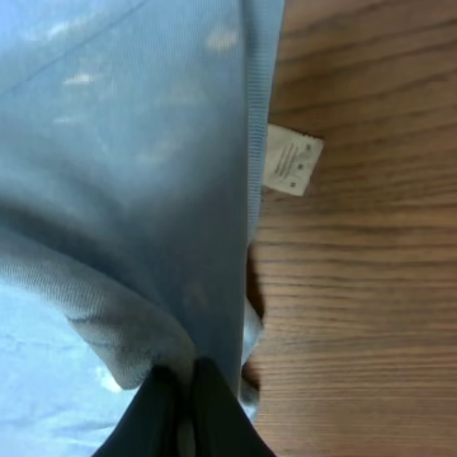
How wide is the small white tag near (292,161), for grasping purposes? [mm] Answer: 21 mm
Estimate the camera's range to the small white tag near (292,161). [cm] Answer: 17.6 cm
